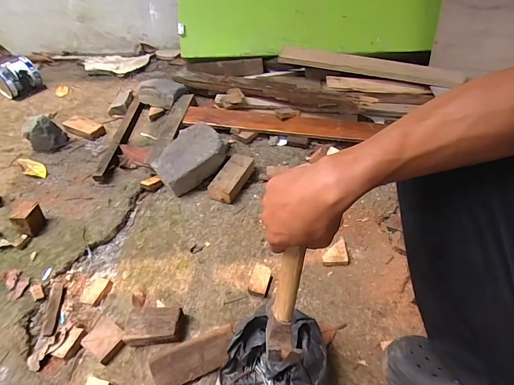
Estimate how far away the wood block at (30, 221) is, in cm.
83.0
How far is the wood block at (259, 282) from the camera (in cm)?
69.5
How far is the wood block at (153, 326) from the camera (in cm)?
63.7
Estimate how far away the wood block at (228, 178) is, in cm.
92.0
